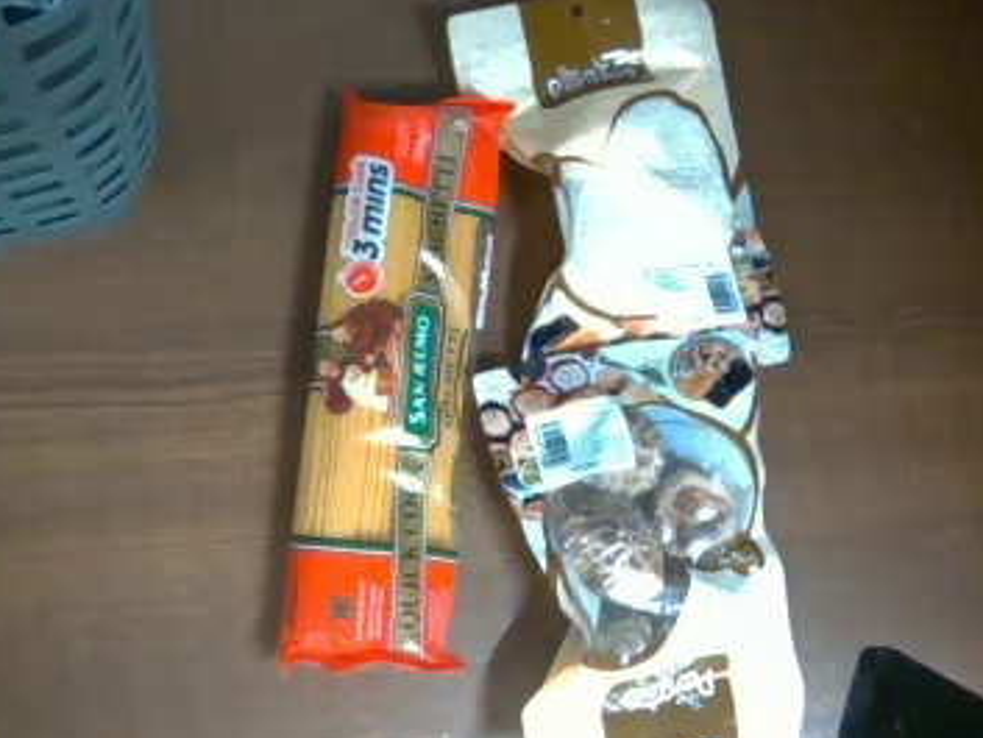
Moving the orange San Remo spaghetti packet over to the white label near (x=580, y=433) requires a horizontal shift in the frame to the right.
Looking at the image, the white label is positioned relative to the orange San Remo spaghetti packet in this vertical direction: down.
